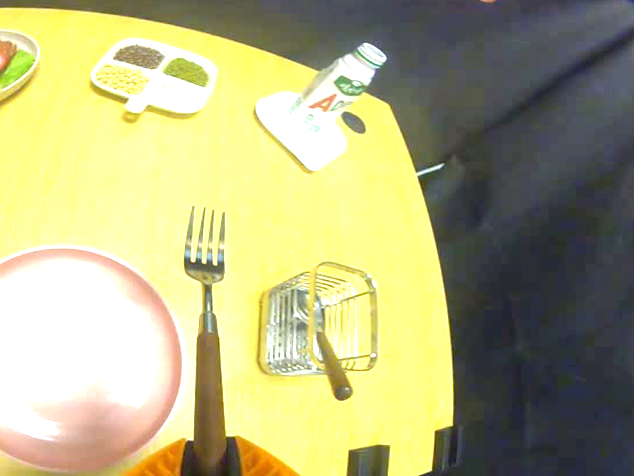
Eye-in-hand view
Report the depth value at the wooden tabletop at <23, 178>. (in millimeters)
294 millimetres
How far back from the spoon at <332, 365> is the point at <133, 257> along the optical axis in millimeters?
64 millimetres
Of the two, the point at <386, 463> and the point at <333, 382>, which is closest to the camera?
the point at <333, 382>
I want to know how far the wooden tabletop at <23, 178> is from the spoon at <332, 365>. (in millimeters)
354 millimetres
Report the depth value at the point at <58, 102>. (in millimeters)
362 millimetres
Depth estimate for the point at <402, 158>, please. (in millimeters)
748 millimetres
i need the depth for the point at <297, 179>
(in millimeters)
522 millimetres
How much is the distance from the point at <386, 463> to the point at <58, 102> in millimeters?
647 millimetres
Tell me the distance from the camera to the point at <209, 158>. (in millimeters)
449 millimetres
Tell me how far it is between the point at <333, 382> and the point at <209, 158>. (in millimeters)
339 millimetres
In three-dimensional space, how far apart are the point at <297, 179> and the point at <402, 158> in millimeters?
318 millimetres
